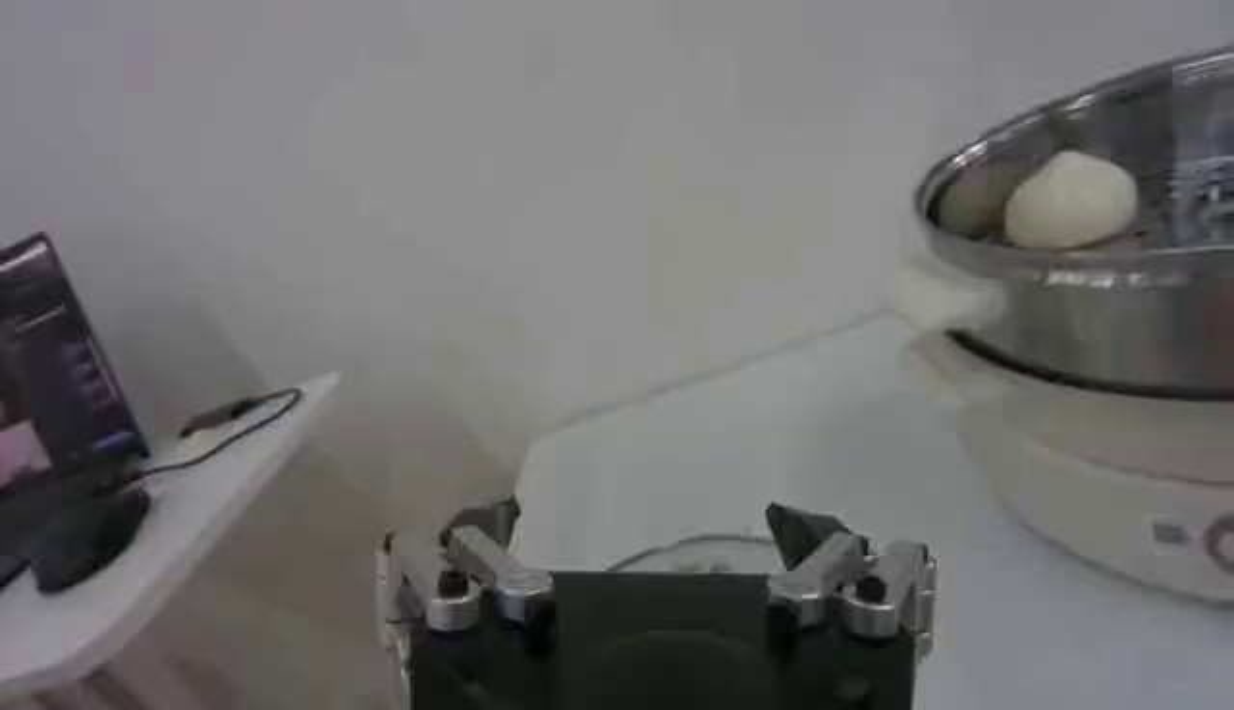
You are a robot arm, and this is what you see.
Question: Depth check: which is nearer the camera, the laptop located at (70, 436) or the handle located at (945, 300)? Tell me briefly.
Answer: The handle.

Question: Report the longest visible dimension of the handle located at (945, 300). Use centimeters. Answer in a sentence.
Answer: It's about 6 cm long.

